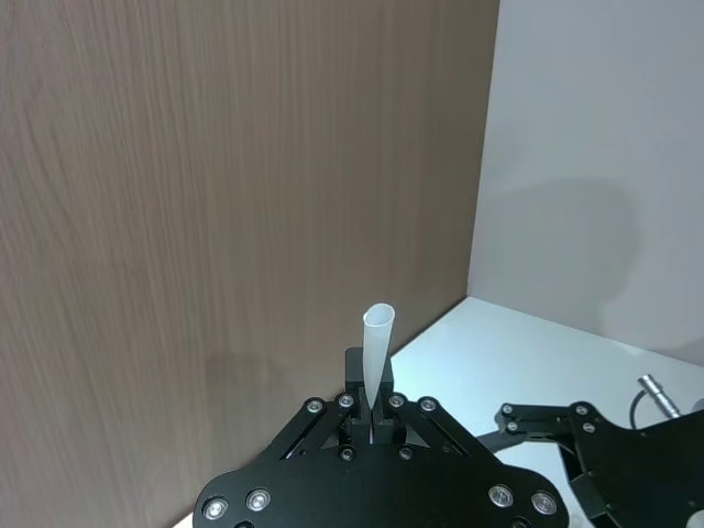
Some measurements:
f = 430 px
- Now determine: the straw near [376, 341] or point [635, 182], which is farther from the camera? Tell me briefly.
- That would be point [635, 182].
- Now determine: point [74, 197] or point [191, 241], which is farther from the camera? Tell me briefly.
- That would be point [191, 241].
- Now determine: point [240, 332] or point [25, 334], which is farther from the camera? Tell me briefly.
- That would be point [240, 332].
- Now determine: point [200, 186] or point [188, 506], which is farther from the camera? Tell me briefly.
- That would be point [188, 506].
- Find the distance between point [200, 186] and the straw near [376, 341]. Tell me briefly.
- Around 24.1 cm.
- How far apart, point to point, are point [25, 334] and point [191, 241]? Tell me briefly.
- That's roughly 12.7 cm.
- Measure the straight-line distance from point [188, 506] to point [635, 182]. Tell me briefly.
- About 71.5 cm, straight-line.
